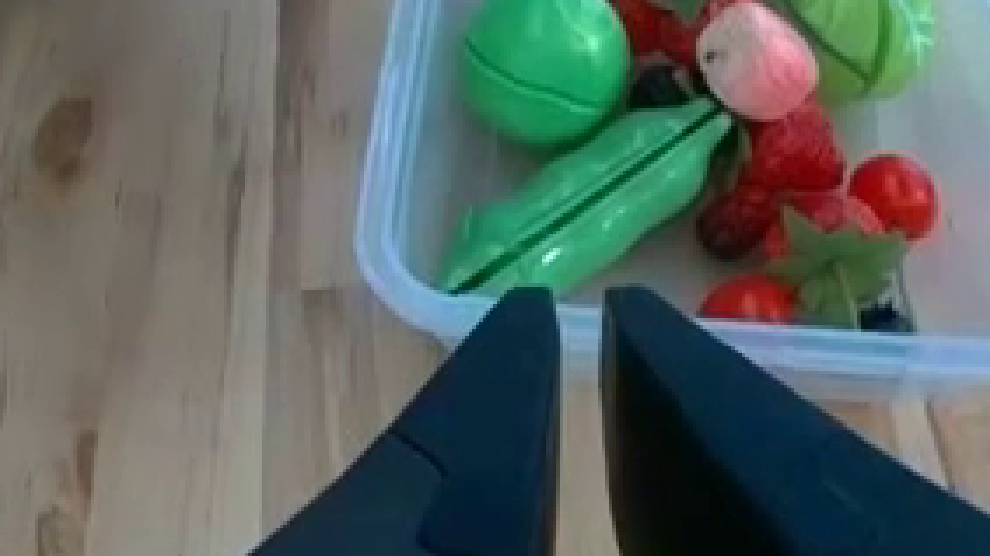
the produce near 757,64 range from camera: 332 mm
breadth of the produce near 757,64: 37 mm
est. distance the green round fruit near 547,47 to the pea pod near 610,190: 52 mm
